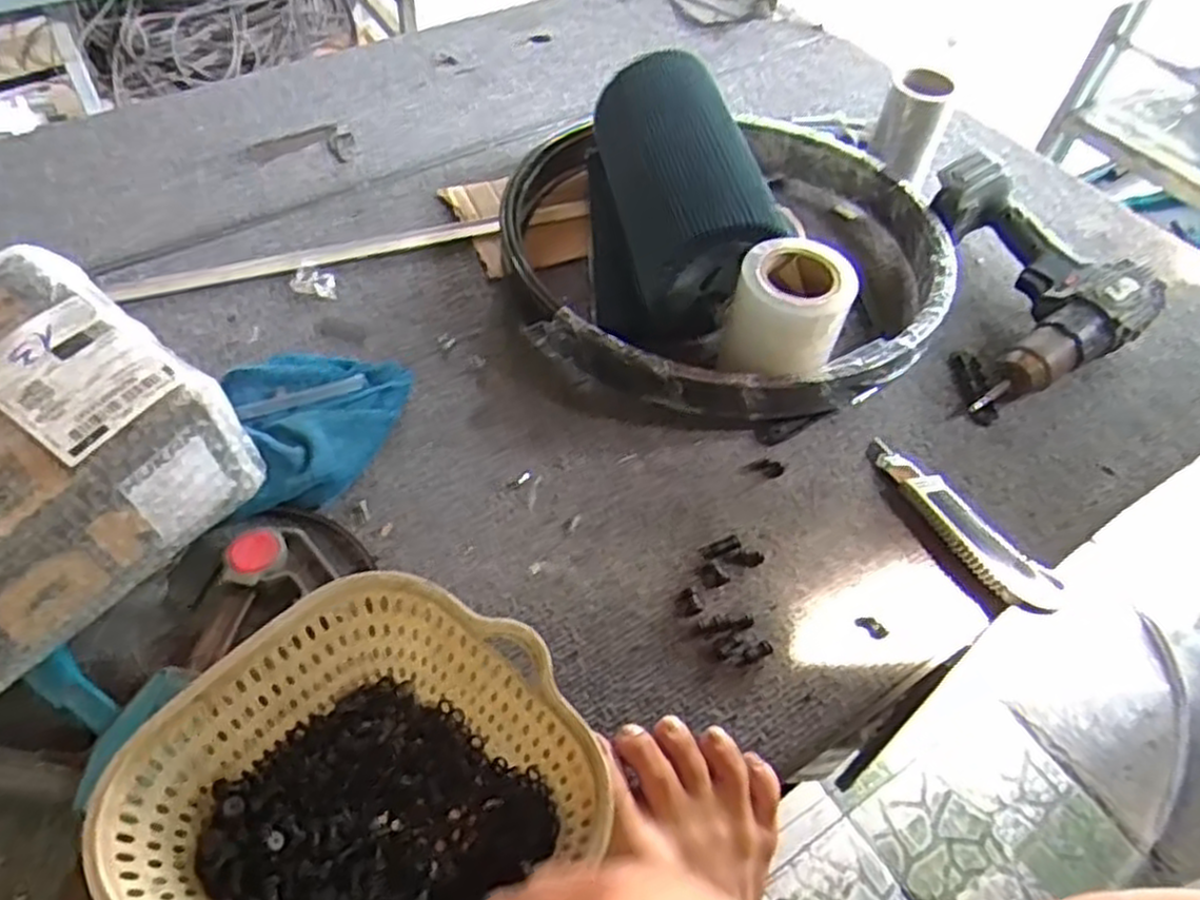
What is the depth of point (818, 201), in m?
0.66
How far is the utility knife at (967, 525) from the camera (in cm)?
55.2
